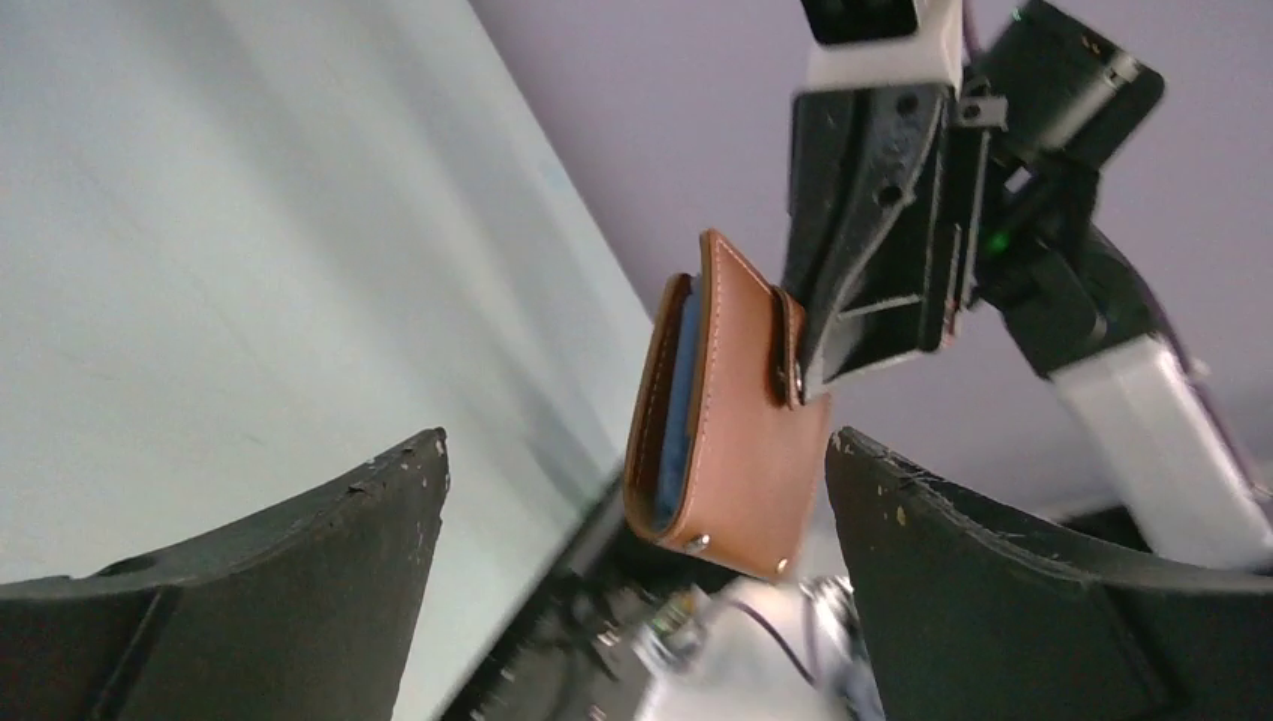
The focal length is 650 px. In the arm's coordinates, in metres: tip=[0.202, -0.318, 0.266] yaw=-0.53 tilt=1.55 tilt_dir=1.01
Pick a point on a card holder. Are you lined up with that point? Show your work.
Card holder: pixel (727, 439)
Spot straight below the gripper: (171, 636)
Gap right in the picture: about 0.029 m
Gap up in the picture: about 0.012 m
Picture right, in the arm's axes = (cos(yaw), sin(yaw)) = (cos(-0.53), sin(-0.53)) = (0.863, -0.506)
Picture up, in the arm's axes = (-sin(yaw), cos(yaw)) = (0.506, 0.863)
Move = gap right * picture right + gap up * picture up = 0.029 * (0.863, -0.506) + 0.012 * (0.506, 0.863) = (0.031, -0.004) m
Target = tip + move = (0.202, -0.318) + (0.031, -0.004) = (0.233, -0.322) m
Length of the move = sqrt(0.031^2 + (-0.004)^2) = 0.031 m
Lined up (within 0.02 m)? 0.031 >= 0.02, so no
